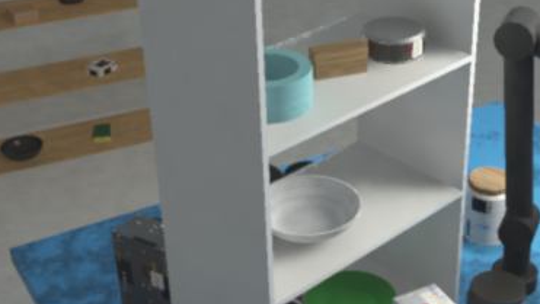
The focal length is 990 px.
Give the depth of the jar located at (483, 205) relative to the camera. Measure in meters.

1.61 m

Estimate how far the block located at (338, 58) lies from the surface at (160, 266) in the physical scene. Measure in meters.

0.41 m

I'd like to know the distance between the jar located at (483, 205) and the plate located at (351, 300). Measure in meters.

0.28 m

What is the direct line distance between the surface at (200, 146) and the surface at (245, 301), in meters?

0.21 m

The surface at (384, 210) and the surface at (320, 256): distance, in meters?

0.14 m

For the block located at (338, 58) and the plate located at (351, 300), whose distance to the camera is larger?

the plate

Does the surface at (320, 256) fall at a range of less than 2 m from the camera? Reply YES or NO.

YES

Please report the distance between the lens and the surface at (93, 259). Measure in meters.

1.68 m

